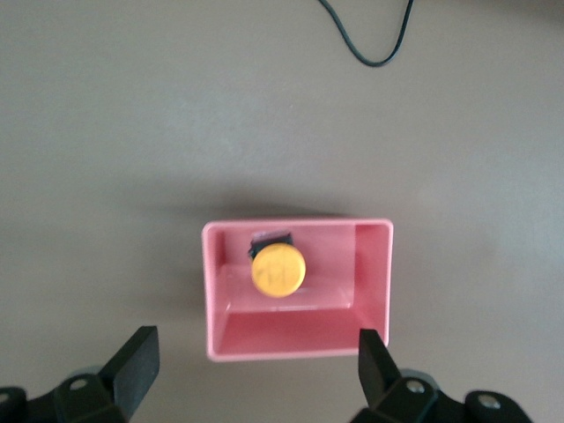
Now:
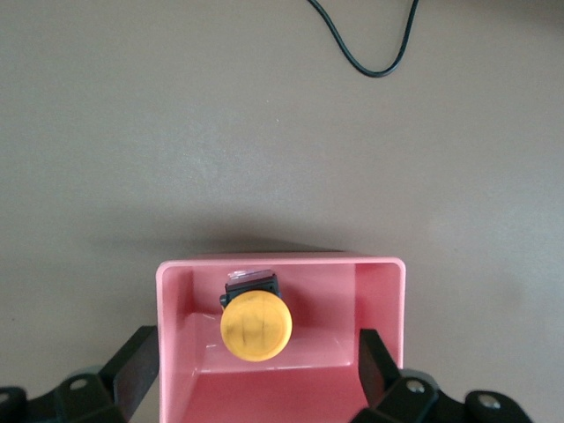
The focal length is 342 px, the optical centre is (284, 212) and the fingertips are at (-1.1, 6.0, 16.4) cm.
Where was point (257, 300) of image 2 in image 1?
[279, 250]
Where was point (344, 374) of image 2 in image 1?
[344, 313]
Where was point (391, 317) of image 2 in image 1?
[382, 269]
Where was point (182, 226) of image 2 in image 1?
[214, 195]
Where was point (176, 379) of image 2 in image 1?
[215, 315]
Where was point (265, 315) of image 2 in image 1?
[285, 261]
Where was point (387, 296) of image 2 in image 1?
[379, 251]
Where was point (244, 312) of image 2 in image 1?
[270, 259]
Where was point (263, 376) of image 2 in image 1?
[279, 314]
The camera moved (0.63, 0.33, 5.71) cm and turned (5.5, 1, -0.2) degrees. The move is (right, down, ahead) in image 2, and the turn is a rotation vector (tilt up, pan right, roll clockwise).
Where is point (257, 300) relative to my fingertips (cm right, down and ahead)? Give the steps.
Same point in image 1: (279, 250)
Lens distortion: small
With the camera's turn undone = (279, 250) rotated by (-5.5, -1, 0.2) degrees = (273, 284)
Disparity in x = 273 - 257 = 16 px
Pixels from centre = 273 - 284 = -11 px
Depth = (focal length × move right - pixels from centre × move ahead) / disparity = (342 × 0.63 - (-11) × 5.71) / 16 = (215.46 - (-62.81)) / 16 = 278.27 / 16 = 17.4 cm
Right of the camera = (x - centre x) × depth / focal length = (257 - 284) × 17.4 / 342 = -1.4 cm
Down from the camera = (y - centre y) × depth / focal length = (300 - 212) × 17.4 / 342 = 4.5 cm
From the fingertips = (right, down, depth) - fingertips = (-1.4, 4.5, 17.4) - (-1.1, 6.0, 16.4) = (-0.3, -1.5, 1.0) cm
If I closed now, would that point be between the fingertips? maybe
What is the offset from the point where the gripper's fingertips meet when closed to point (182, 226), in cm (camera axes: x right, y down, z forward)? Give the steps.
Same point in image 1: (214, 195)
Lens distortion: small
With the camera's turn undone = (214, 195) rotated by (-5.5, -1, 0.2) degrees = (208, 228)
Disparity in x = 208 - 182 = 26 px
Pixels from centre = 208 - 284 = -76 px
Depth = (focal length × move right - pixels from centre × move ahead) / disparity = (342 × 0.63 - (-76) × 5.71) / 26 = (215.46 - (-433.96)) / 26 = 649.42 / 26 = 25.0 cm
Right of the camera = (x - centre x) × depth / focal length = (182 - 284) × 25.0 / 342 = -7.5 cm
Down from the camera = (y - centre y) × depth / focal length = (226 - 212) × 25.0 / 342 = 1.0 cm
From the fingertips = (right, down, depth) - fingertips = (-7.5, 1.0, 25.0) - (-1.1, 6.0, 16.4) = (-6.4, -5.0, 8.6) cm
If I closed now, would that point be between the fingertips? no
